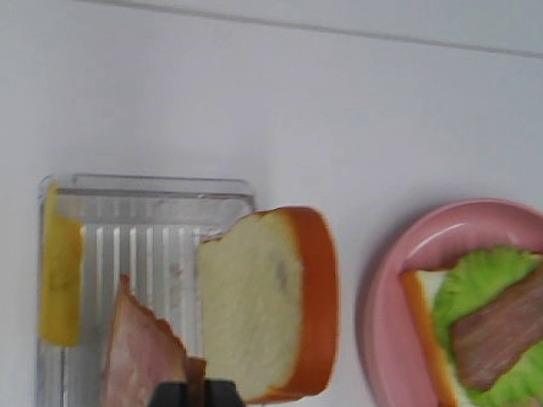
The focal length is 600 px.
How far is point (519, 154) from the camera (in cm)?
49.5
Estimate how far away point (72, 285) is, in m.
0.383
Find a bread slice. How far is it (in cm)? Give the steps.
Location: (268, 275)
Endpoints: (262, 213), (277, 399)
Size in pixels = √((277 - 262)² + (399 - 213)²) = 187 px
Actual size ≈ 9.6 cm
Distance from the camera = focal length · actual size / size in pixels = 600 · 9.6 / 187 = 30.8 cm
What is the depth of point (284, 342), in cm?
29.1
